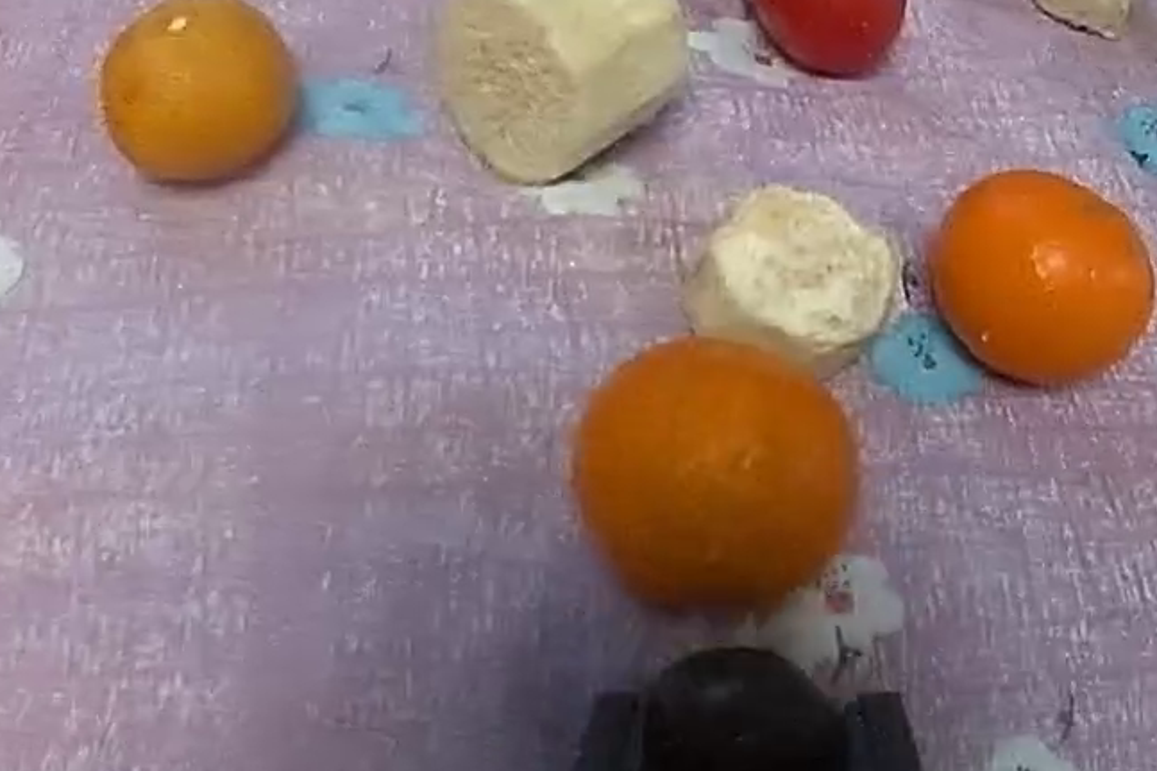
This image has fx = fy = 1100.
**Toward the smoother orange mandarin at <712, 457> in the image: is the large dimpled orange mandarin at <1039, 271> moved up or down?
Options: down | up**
down

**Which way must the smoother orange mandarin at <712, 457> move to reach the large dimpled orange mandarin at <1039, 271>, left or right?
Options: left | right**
right

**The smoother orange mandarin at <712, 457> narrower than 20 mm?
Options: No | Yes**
No

